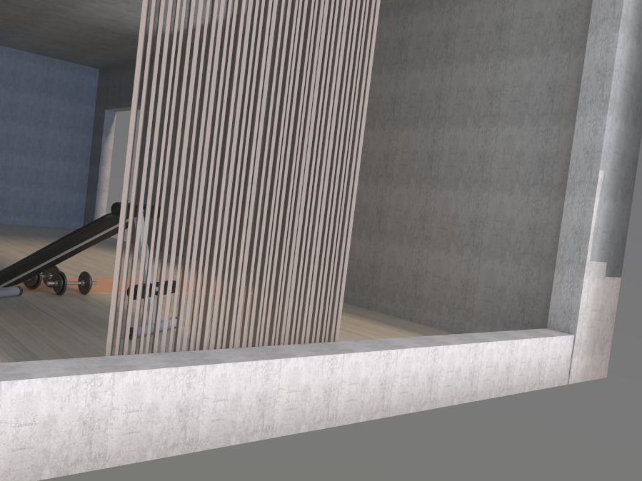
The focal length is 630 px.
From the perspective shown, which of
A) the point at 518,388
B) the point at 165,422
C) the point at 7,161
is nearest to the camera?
the point at 165,422

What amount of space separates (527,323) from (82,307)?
10.1ft

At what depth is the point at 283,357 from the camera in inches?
96.3

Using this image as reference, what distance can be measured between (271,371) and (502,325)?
2751 mm

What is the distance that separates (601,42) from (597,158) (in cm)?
72

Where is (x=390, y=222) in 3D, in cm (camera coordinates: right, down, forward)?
(61, -16, 556)

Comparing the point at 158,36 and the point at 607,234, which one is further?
the point at 607,234

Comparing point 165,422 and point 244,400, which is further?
point 244,400

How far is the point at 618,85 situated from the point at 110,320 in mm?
3331

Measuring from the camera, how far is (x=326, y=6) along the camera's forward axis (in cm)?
263

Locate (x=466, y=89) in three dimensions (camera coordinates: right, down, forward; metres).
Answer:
(1.15, -1.20, 5.04)

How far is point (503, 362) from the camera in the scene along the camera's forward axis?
136 inches

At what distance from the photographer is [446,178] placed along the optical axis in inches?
202

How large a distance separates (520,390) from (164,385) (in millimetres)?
2258

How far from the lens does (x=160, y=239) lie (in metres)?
2.25

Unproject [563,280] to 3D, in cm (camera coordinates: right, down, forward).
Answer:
(152, 25, 402)

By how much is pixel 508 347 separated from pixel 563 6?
2.53 m

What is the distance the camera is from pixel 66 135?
414 inches

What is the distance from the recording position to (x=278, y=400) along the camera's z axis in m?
2.43

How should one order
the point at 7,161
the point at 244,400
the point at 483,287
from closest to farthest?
1. the point at 244,400
2. the point at 483,287
3. the point at 7,161

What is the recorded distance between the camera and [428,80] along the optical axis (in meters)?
5.33

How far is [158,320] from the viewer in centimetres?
228

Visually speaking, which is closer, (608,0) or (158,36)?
(158,36)
